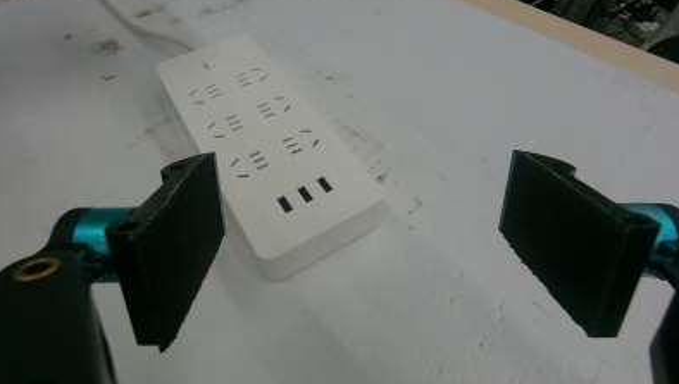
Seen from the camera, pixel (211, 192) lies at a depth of 4.1 inches.
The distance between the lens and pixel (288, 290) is 8.7 inches.
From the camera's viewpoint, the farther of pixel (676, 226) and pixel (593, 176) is pixel (593, 176).
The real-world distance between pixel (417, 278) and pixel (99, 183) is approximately 9.2 inches.
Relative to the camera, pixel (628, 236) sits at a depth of 2.8 inches.
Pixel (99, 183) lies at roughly 10.6 inches from the camera.
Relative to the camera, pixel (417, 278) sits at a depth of 8.9 inches.
